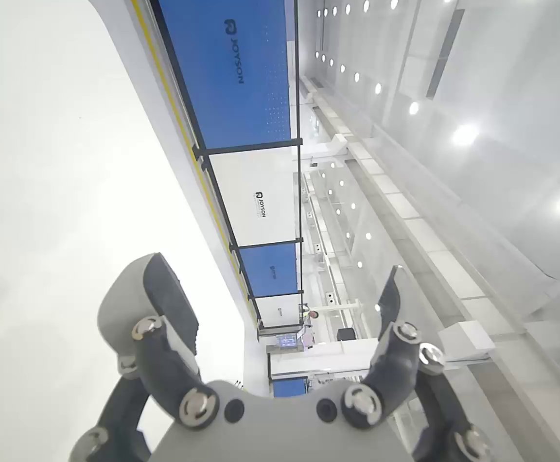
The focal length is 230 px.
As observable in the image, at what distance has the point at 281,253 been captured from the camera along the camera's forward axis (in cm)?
304.9

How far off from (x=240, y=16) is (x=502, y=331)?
4001mm

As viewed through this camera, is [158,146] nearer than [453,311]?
Yes

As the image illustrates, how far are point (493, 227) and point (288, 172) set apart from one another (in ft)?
8.45

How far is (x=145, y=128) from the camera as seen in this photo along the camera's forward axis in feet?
1.33

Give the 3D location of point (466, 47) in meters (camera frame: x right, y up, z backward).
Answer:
(2.237, 2.210, -2.757)

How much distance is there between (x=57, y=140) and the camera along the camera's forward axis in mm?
225

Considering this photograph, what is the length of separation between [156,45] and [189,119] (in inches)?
23.19

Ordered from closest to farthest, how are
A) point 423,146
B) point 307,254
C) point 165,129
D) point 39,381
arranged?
point 39,381 → point 165,129 → point 423,146 → point 307,254

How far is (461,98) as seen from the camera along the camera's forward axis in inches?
116.04

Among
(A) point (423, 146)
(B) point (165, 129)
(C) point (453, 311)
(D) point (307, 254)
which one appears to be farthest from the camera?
(D) point (307, 254)

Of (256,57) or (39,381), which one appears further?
(256,57)

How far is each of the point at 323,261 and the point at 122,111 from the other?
5897 millimetres

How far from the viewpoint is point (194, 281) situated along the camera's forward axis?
1.766ft

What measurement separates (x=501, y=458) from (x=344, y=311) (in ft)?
11.21

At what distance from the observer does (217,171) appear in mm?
2331

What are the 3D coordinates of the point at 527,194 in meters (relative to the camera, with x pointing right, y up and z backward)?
(2.576, 0.393, -2.285)

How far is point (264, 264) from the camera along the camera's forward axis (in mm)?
3180

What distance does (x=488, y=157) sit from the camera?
8.807 feet

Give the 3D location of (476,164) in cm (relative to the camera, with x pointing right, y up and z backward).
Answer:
(245.4, 83.7, -284.3)

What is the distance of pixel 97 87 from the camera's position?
0.965ft

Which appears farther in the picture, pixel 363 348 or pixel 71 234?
pixel 363 348

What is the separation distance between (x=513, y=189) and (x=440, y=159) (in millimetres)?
1162
